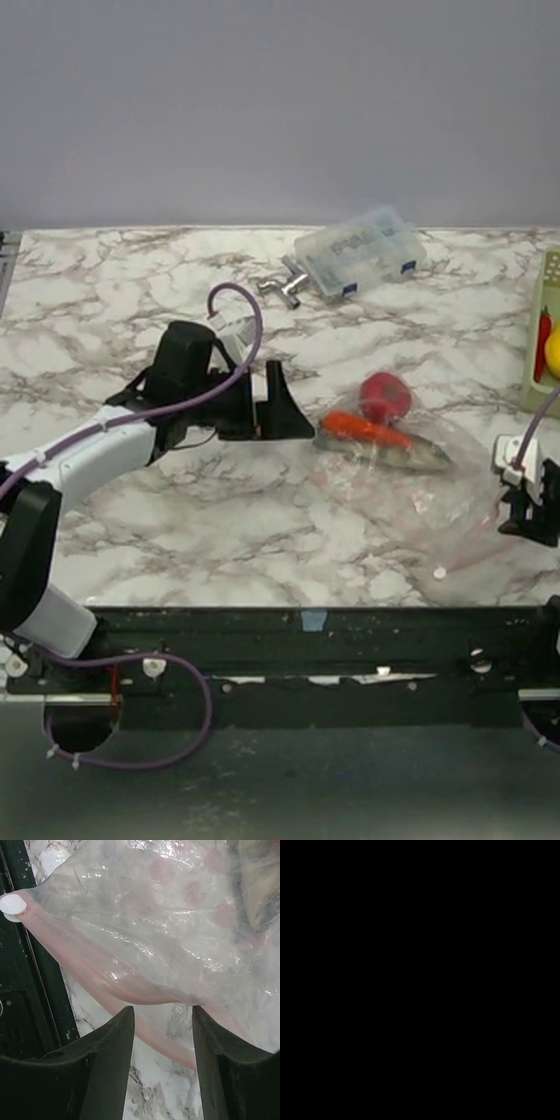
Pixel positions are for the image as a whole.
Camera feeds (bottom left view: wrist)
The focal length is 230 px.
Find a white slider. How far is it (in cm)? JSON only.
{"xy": [12, 905], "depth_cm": 13.9}
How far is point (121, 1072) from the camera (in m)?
0.109
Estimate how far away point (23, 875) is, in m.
0.229
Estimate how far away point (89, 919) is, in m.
0.228
